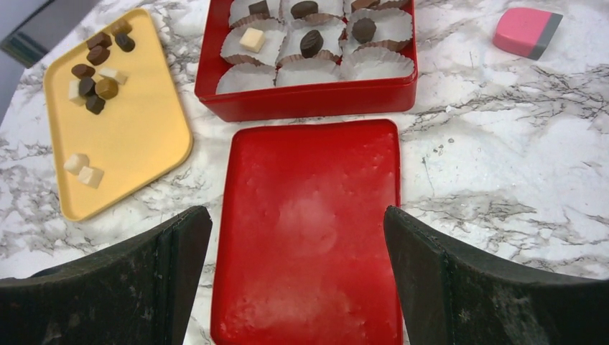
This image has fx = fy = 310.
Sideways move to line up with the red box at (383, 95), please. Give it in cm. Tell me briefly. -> 9 centimeters right, approximately.
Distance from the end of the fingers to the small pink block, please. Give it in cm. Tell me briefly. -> About 34 centimeters.
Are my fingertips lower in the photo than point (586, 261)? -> No.
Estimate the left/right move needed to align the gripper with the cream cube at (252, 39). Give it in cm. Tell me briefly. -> Roughly 7 centimeters left.
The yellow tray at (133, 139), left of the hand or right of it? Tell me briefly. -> From what I can see, left.
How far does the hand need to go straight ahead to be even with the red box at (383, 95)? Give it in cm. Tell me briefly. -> 19 centimeters or so.
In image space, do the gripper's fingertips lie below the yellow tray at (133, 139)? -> Yes.
